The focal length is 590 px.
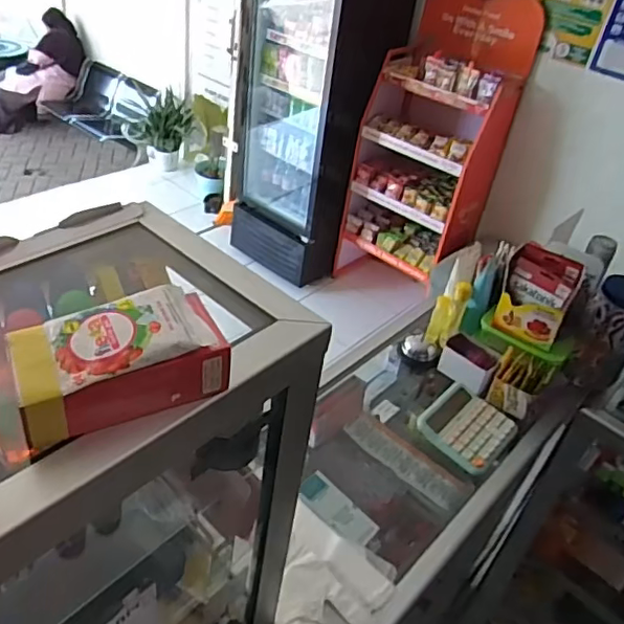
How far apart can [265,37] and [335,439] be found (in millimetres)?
2130

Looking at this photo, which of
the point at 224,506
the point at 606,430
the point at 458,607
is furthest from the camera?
the point at 458,607

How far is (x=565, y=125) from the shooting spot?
8.569ft

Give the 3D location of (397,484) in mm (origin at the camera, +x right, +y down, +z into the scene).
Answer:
(160, 324, 1165)

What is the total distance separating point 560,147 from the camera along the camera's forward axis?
8.655ft

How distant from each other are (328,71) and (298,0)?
35.6 cm

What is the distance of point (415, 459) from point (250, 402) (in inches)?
33.84

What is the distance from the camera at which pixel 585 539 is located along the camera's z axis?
1.43 meters

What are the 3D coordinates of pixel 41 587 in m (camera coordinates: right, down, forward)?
(-0.272, 0.275, 0.602)

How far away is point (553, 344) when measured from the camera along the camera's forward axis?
3.709 ft

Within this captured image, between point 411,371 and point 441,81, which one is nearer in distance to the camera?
point 411,371

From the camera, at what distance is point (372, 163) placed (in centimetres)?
275.9

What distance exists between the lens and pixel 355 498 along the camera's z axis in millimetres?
1140

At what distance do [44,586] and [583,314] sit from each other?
3.229 ft

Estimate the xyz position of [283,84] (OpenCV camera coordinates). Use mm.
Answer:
(-139, -1094, 2764)

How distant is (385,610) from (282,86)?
2.47 m

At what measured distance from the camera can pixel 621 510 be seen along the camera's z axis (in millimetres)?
1304

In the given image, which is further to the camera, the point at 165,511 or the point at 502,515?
the point at 502,515

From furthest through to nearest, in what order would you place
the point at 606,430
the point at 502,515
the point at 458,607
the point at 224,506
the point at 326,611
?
the point at 458,607 > the point at 502,515 > the point at 606,430 > the point at 326,611 > the point at 224,506

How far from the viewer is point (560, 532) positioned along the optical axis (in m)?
1.46

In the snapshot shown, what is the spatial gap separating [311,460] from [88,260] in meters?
0.74

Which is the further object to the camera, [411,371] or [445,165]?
[445,165]

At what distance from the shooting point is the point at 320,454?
1.18m
